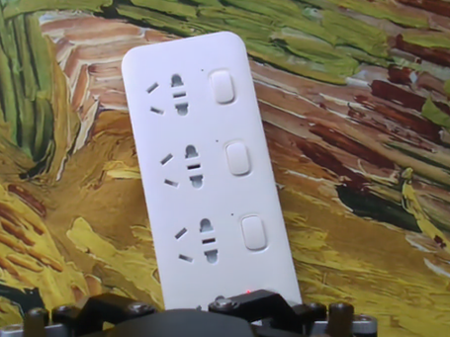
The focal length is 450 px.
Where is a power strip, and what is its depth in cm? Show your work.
Position in the image: (218, 224)
Edge pixels: (144, 188), (270, 165)
Size in pixels = sqrt((270 - 144)^2 + (188 - 165)^2) = 128 px
Real size: about 7.1 cm
Distance from the camera = focal length * real size / size in pixels = 450 * 7.1 / 128 = 25.0 cm
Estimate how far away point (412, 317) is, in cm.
26.7
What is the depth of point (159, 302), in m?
0.26
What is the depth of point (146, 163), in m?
0.24
